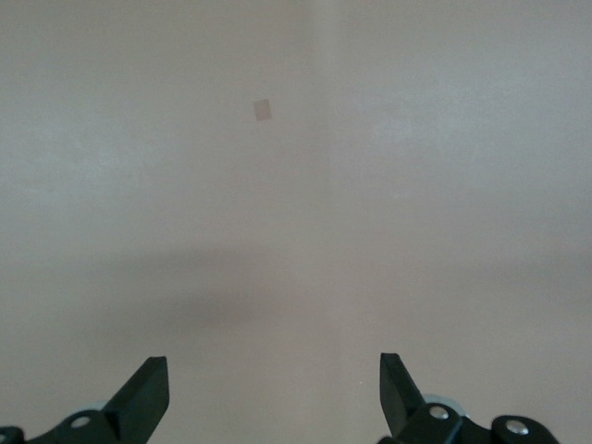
camera distance difference the point at x=126, y=180 vs the point at x=421, y=414 (m): 0.449
the point at x=295, y=55 range from camera (m): 0.524
the point at x=434, y=181 camera distance (m): 0.548
the point at x=421, y=414 / the point at x=295, y=55 distance (m): 0.519
range to the point at x=408, y=158 (m): 0.544
camera-to-point at x=575, y=228 distance (m): 0.555
depth of the point at x=393, y=384 (m): 0.125
